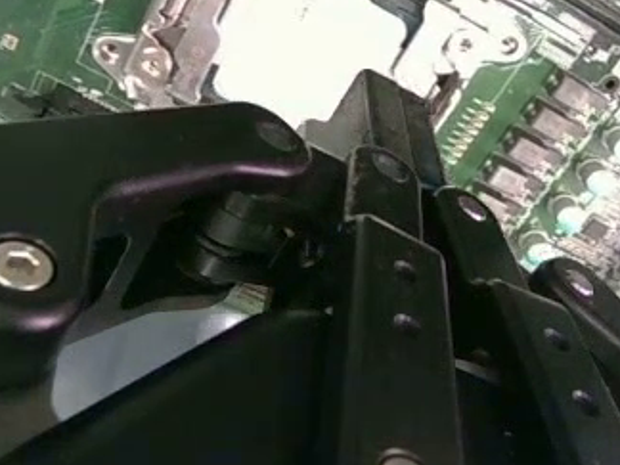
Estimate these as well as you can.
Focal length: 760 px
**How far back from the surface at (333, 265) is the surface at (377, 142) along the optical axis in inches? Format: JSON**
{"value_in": 1.5}

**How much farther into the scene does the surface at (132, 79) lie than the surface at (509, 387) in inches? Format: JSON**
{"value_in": 4.5}

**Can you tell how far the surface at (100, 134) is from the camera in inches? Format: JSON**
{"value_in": 3.8}

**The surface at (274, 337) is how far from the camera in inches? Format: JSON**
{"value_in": 3.4}

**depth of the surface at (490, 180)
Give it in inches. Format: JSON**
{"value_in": 8.7}

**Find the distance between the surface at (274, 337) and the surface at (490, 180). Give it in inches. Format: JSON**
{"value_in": 5.8}

